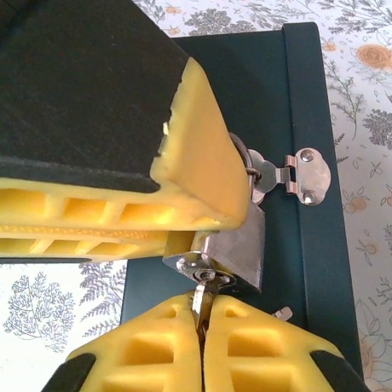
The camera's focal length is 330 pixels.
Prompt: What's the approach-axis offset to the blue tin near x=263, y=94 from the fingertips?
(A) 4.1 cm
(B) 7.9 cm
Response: B

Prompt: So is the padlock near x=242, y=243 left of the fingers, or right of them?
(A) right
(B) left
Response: A

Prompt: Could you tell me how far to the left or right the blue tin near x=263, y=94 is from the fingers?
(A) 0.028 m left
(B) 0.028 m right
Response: B

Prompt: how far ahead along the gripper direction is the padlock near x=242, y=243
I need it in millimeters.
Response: 7 mm

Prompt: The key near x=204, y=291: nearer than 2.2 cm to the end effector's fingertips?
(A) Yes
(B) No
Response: A

